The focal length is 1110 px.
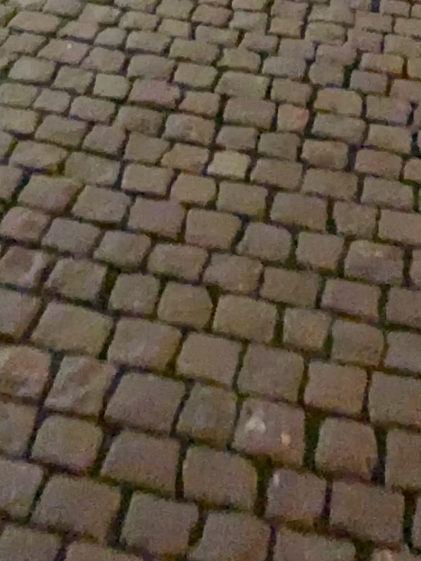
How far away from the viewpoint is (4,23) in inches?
102

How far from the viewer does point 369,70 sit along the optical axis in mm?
2581

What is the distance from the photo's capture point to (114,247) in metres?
1.99

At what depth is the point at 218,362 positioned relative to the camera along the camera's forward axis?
178 centimetres

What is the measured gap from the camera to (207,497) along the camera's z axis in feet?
5.15

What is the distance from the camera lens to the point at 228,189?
7.05 ft

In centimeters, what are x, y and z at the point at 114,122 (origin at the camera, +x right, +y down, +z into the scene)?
(-20, -33, 230)

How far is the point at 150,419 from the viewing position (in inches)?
65.9

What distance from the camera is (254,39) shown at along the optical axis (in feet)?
8.73

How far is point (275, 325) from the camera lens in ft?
6.11

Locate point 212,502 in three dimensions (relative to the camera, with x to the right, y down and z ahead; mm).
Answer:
(3, 301, 1563)

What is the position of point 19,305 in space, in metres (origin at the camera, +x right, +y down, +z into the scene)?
(-0.31, 0.04, 1.85)
